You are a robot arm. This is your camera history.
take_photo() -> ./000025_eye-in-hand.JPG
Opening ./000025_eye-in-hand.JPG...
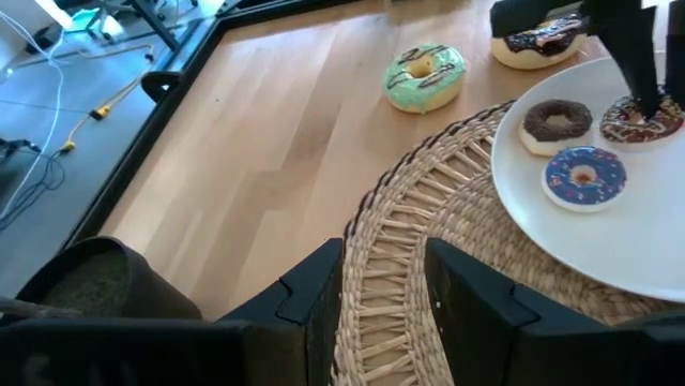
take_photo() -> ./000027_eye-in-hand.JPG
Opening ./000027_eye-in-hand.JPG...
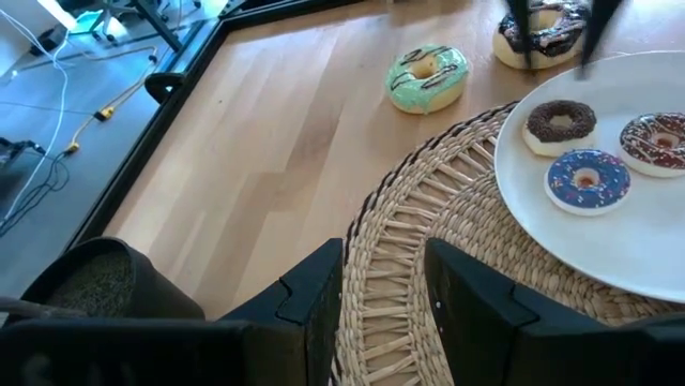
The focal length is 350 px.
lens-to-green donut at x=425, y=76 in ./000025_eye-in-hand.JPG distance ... 14in
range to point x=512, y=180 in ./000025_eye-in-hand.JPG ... 10in
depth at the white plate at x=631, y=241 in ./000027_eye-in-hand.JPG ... 9in
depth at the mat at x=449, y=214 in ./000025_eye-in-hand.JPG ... 11in
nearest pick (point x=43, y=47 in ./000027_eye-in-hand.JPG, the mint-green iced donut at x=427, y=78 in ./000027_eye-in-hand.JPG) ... The mint-green iced donut at x=427, y=78 in ./000027_eye-in-hand.JPG
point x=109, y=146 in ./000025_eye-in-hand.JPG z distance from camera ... 100in
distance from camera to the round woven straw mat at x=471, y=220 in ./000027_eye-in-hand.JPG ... 11in
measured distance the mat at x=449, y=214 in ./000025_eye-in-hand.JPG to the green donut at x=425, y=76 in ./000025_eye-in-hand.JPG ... 6in
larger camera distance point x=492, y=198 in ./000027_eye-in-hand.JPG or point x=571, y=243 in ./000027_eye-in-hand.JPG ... Point x=492, y=198 in ./000027_eye-in-hand.JPG
